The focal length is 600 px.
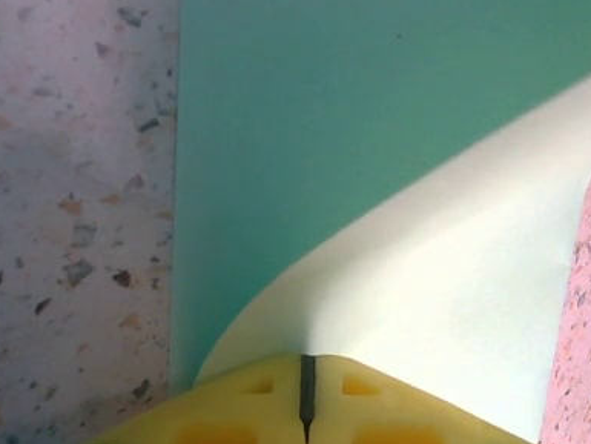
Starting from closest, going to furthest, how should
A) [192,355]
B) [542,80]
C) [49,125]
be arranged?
[49,125] → [192,355] → [542,80]

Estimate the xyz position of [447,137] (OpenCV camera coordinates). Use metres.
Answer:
(0.025, -0.014, 0.098)

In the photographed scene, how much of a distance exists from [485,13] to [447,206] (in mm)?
33

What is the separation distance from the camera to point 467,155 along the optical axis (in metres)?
0.102

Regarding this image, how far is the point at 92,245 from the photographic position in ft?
0.230

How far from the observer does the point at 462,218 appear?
10.8 centimetres

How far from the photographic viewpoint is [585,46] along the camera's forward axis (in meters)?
0.113

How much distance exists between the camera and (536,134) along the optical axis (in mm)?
112

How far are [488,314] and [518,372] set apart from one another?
0.082 feet

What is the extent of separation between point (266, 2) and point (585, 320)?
123 mm

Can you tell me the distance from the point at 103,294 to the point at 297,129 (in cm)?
3.2

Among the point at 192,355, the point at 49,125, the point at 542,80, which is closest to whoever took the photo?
the point at 49,125

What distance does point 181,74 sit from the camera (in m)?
0.069

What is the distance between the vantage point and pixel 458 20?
9.1cm

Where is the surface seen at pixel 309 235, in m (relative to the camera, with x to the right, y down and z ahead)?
(0.002, 0.002, 0.088)

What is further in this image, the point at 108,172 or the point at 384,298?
the point at 384,298

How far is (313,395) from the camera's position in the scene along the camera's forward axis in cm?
7.7

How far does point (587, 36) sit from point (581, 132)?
2.0 centimetres

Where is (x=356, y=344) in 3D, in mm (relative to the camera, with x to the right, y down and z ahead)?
(10, 20, 103)

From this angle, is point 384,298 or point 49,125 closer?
point 49,125

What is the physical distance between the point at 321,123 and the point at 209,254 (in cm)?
2.3

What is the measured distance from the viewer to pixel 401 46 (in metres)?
0.086

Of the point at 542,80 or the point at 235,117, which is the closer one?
the point at 235,117
